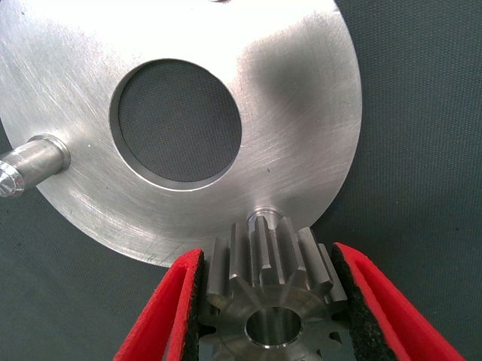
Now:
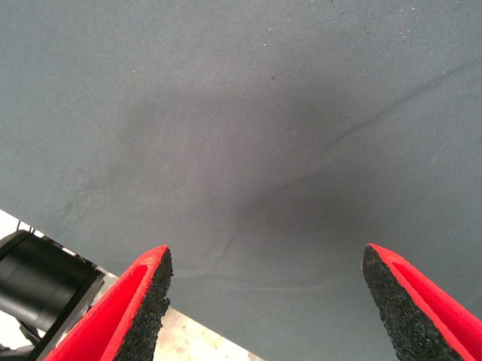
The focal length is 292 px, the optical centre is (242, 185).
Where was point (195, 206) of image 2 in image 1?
out of view
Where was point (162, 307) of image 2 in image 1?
on the gripper
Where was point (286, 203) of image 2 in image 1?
out of view
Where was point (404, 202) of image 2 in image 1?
out of view
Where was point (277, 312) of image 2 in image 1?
out of view
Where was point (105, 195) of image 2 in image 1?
out of view
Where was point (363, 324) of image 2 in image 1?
out of view
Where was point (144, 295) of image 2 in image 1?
on the gripper
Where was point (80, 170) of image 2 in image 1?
out of view
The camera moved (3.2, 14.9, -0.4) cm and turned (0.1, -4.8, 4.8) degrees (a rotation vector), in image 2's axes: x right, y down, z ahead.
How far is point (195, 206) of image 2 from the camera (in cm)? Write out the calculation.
In image 1: out of view, so can't triangulate
Depth by eye ≈ 21.3 cm
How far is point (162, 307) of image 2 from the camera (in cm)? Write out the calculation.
In image 1: it moves with the camera, so can't triangulate
Depth by eye ≈ 8.6 cm
